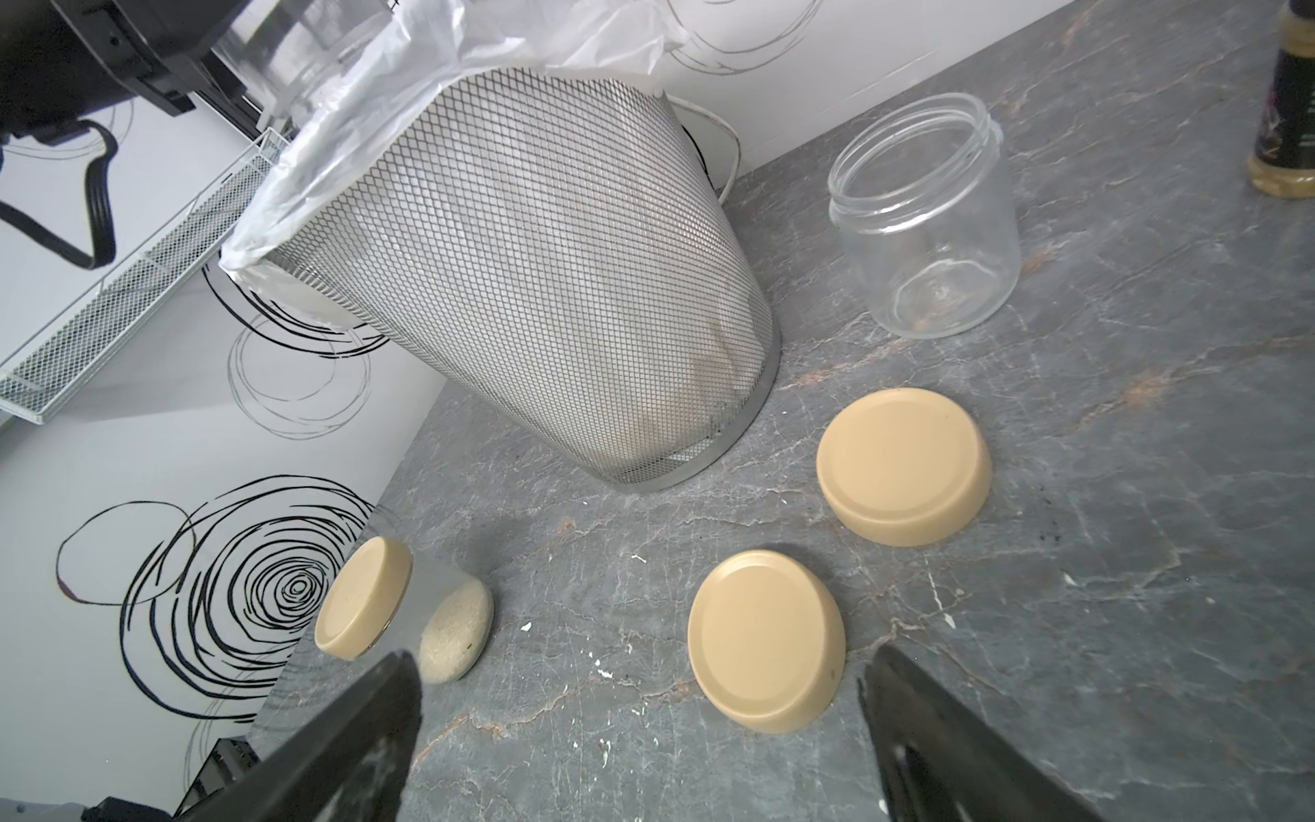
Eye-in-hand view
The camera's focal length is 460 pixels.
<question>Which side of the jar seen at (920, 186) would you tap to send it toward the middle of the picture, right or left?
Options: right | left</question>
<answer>right</answer>
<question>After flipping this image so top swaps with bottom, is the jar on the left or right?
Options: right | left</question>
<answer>right</answer>
